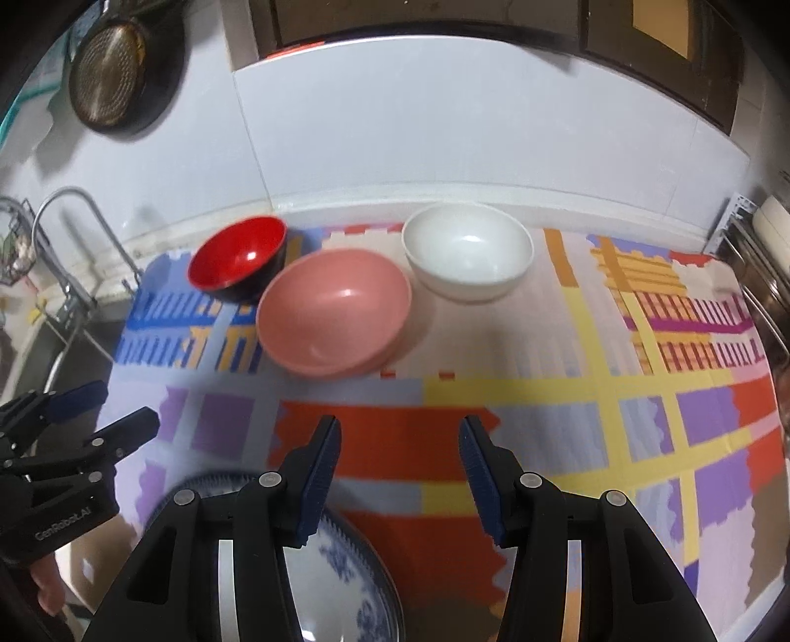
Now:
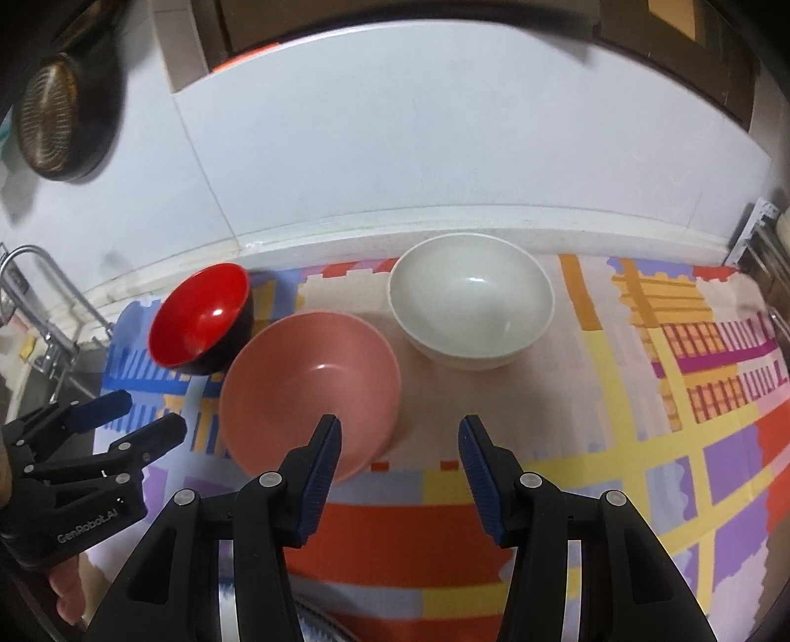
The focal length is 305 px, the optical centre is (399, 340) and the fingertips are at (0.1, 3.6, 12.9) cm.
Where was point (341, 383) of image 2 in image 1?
[359, 305]
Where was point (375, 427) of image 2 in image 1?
[386, 338]
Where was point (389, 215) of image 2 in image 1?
[403, 187]
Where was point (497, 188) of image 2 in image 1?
[492, 170]
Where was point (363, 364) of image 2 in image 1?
[378, 288]
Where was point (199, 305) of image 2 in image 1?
[235, 248]
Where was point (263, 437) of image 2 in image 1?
[290, 347]
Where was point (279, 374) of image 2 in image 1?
[306, 298]
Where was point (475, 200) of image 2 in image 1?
[475, 179]
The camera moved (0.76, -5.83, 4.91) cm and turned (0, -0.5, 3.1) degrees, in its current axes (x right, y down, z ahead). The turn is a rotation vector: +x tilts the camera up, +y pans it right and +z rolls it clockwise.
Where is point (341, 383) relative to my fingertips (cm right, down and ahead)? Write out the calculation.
Match in image 1: (359, 305)
Lens distortion: small
Without the rotation = (359, 305) rotated by (0, 0.5, -3.1) degrees = (360, 307)
Disparity in y = 307 − 383 = -76 px
Pixels from centre = 307 − 340 = -33 px
Depth = (focal length × move down − pixels from centre × move ahead) / disparity = (305 × (-5.83) − (-33) × 4.91) / (-76) = (-1778.15 − (-162.03)) / (-76) = -1616.12 / (-76) = 21.3 cm
Right of the camera = (x − centre x) × depth / focal length = (341 − 399) × 21.3 / 305 = -4.1 cm
Down from the camera = (y − centre y) × depth / focal length = (383 − 340) × 21.3 / 305 = 3.0 cm
From the fingertips = (right, down, depth) − fingertips = (-4.1, 3.0, 21.3) − (0.1, 3.6, 12.9) = (-4.2, -0.6, 8.4) cm
Between the fingers? no
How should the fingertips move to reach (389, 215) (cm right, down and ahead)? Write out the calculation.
Match in image 1: (403, 187)
Lens distortion: too large to triangulate
Estimated depth ≈ 27.3 cm
Right of the camera ≈ -0.9 cm
Down from the camera ≈ -11.9 cm
From the fingertips = (right, down, depth) − fingertips = (-0.9, -11.9, 27.3) − (0.1, 3.6, 12.9) = (-1.0, -15.5, 14.4) cm
Between the fingers? no
